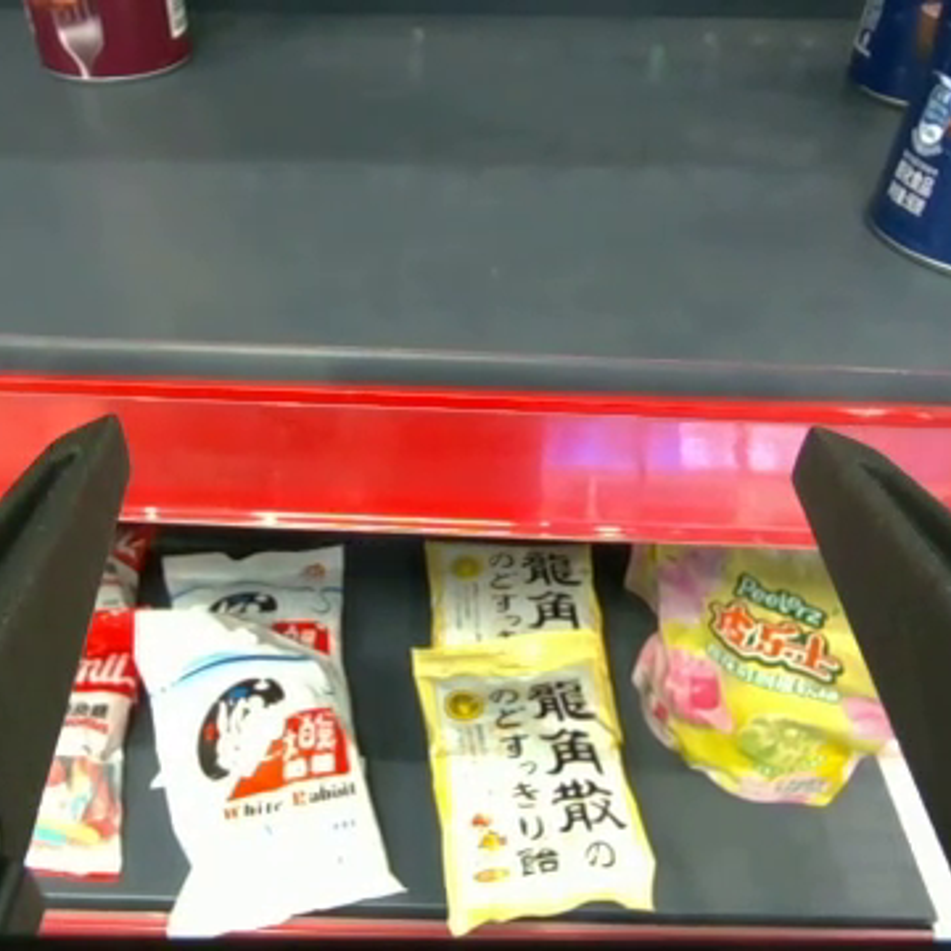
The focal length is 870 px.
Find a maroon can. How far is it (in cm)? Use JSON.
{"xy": [106, 40], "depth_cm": 30.2}
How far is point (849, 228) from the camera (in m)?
0.240
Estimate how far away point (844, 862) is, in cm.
45.9
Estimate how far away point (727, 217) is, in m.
0.245
